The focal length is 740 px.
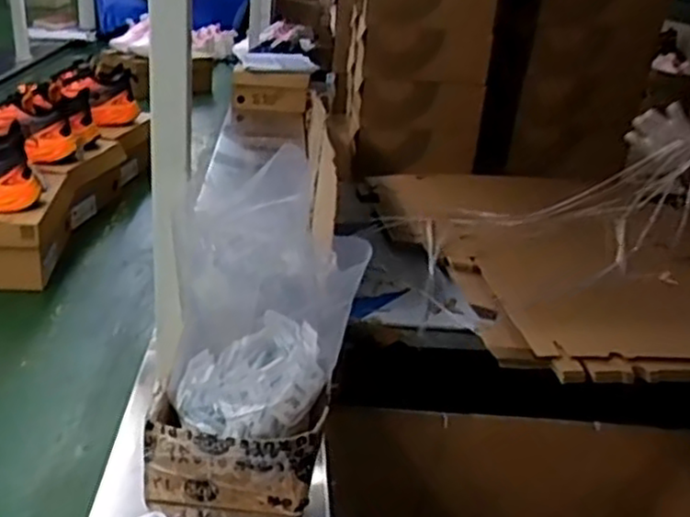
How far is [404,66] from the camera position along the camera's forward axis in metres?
1.779

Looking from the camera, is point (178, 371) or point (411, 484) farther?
point (411, 484)

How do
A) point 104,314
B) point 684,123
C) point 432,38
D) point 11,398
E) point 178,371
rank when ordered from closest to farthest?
point 178,371 < point 11,398 < point 104,314 < point 684,123 < point 432,38

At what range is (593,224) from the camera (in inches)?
50.32

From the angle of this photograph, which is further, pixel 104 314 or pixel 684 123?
pixel 684 123

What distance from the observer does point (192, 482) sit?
27.38 inches

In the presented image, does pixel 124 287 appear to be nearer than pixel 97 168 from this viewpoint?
Yes

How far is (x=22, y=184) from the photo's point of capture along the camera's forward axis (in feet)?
3.705

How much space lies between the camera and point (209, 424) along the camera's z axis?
2.361 ft

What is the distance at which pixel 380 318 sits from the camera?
1.110 metres

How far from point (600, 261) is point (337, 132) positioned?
1086 millimetres

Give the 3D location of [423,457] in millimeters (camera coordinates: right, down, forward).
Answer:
(122, 314, 1154)

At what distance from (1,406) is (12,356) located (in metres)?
0.116

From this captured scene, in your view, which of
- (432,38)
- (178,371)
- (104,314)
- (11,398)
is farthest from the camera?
(432,38)

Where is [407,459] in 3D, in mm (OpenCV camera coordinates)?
(98, 318, 1156)

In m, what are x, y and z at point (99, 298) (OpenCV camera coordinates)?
(-0.391, 0.064, 1.145)

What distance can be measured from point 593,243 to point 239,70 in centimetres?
139.3

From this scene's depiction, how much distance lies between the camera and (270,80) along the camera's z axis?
2.294 meters

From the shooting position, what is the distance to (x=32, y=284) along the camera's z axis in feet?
3.716

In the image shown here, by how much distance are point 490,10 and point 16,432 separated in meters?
1.401

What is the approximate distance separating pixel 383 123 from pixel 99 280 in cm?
86.8

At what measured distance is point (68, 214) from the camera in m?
1.336

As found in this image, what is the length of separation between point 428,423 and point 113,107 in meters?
1.026
